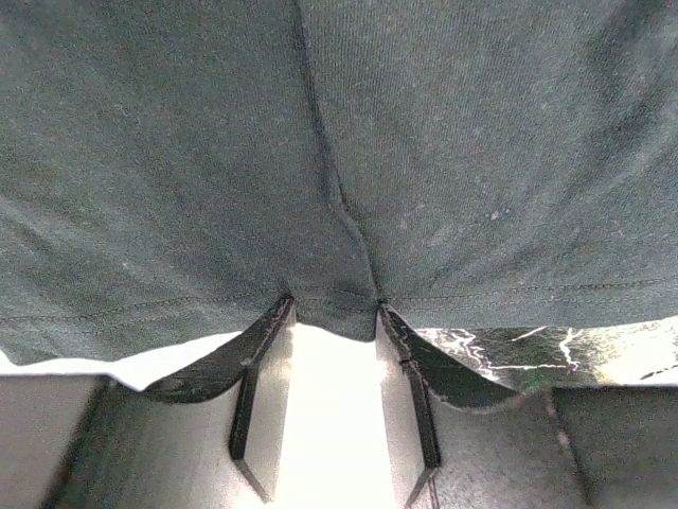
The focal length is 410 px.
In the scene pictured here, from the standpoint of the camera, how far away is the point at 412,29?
0.086 metres

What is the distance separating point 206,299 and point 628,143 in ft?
0.439

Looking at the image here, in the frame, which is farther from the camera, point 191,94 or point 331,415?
point 331,415

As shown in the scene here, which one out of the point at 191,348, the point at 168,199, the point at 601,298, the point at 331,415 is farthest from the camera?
the point at 331,415

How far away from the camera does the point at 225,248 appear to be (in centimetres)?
12.9

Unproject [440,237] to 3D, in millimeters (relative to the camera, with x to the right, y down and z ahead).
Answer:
(30, -6, 125)

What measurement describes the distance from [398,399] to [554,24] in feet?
0.290

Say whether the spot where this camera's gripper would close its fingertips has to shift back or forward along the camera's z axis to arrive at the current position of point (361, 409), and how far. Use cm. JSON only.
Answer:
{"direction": "forward", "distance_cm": 7.5}

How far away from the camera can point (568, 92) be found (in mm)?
97

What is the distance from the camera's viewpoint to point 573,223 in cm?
12.5

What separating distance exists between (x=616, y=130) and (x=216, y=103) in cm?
9.9

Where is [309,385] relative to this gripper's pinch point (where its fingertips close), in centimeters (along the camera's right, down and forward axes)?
(-1.3, 4.3, 5.4)

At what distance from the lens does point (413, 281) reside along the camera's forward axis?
0.139 m

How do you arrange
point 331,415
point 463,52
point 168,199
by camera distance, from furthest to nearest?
point 331,415 → point 168,199 → point 463,52

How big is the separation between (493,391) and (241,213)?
0.082m

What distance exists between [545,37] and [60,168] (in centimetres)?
12.1

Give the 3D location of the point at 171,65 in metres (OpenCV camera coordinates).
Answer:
(-0.037, -0.043, 0.090)

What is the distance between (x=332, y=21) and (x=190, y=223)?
0.224ft

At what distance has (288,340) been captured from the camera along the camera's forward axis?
0.131m

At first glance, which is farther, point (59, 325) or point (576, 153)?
point (59, 325)

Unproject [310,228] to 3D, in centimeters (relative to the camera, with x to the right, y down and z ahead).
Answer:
(-0.9, -0.9, 12.3)

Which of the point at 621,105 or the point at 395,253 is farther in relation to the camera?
the point at 395,253

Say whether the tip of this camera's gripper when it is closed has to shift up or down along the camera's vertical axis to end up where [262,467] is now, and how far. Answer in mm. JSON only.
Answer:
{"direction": "down", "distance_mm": 28}

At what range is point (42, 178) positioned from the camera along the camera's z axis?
0.108 meters

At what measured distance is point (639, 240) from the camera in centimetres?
12.5

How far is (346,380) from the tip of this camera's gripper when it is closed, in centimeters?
6.5

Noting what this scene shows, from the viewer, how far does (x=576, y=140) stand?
0.347 ft
